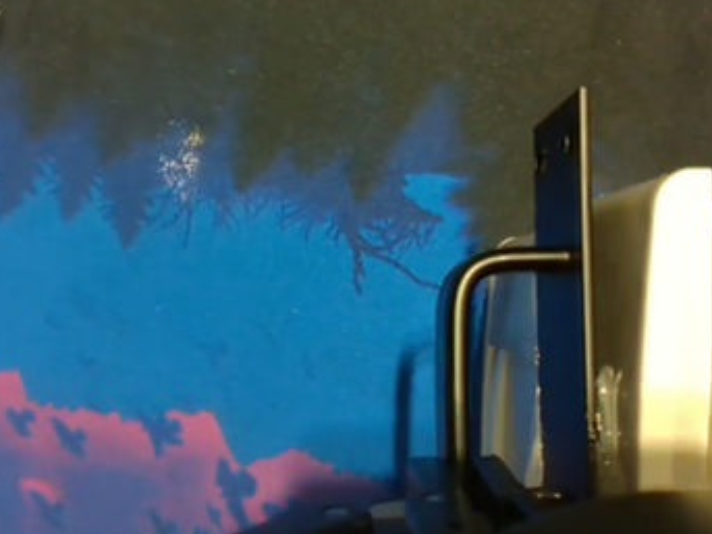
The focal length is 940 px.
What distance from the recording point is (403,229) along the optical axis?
374 millimetres

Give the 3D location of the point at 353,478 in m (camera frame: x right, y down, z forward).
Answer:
(-0.001, 0.083, 0.369)

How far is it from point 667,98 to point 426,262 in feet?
0.388

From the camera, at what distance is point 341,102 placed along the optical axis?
1.223 feet

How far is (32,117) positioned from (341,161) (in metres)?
0.122

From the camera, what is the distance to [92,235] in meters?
0.361

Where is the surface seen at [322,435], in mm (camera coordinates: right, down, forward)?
(-13, 66, 369)

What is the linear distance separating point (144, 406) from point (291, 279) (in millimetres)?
76

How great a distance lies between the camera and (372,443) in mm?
371

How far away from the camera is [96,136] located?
0.362 meters

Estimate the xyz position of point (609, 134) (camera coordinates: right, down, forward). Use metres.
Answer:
(0.102, -0.053, 0.384)

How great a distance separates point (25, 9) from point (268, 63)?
0.317ft

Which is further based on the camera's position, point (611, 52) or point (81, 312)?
point (611, 52)

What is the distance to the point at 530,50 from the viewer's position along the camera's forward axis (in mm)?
381

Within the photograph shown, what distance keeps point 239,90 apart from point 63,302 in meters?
0.108

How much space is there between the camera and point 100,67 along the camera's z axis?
36.3cm

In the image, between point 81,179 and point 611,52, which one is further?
point 611,52

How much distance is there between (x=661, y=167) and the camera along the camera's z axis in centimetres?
38.6

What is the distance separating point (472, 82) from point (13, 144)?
0.182 metres

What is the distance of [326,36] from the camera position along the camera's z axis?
0.373m
